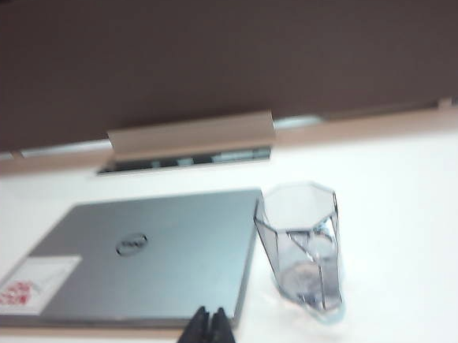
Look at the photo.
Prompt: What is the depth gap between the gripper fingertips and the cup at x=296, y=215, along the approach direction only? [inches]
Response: 9.6 in

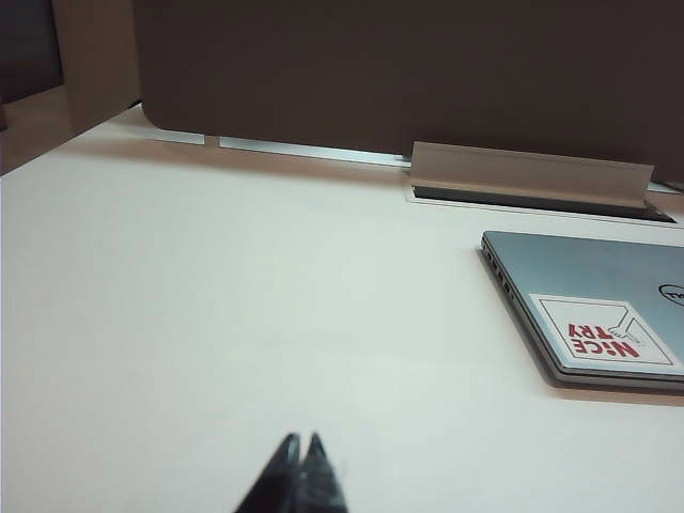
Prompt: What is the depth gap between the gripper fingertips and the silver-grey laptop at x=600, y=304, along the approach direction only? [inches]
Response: 11.6 in

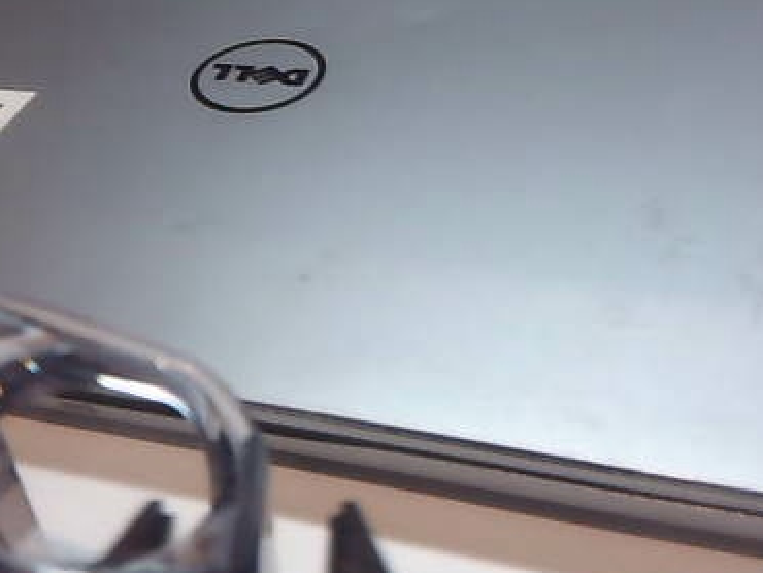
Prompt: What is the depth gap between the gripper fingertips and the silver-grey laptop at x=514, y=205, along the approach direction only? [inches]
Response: 4.7 in

